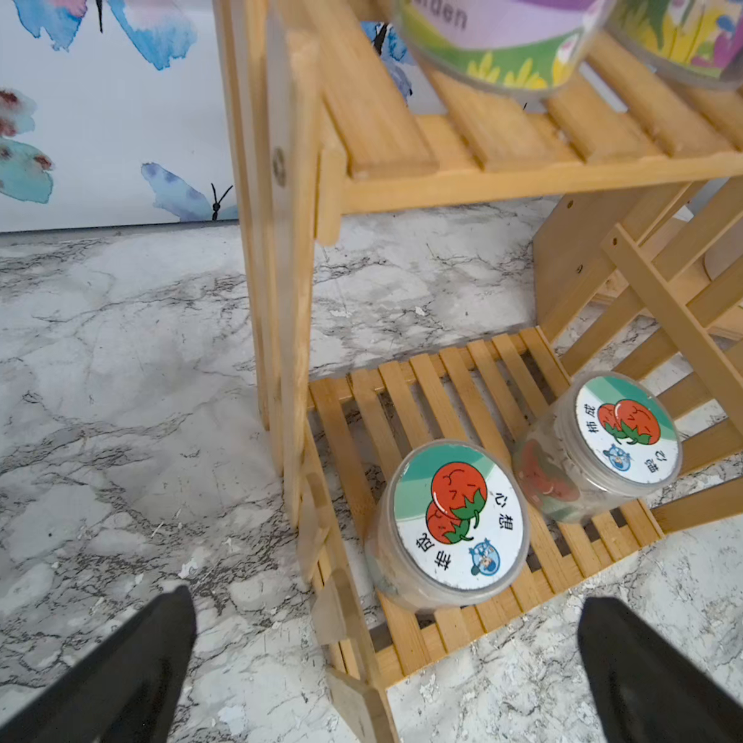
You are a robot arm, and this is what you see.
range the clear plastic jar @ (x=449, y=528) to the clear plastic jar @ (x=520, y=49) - 0.195m
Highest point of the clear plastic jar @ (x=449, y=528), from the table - 0.109m
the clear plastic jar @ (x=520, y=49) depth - 0.094m
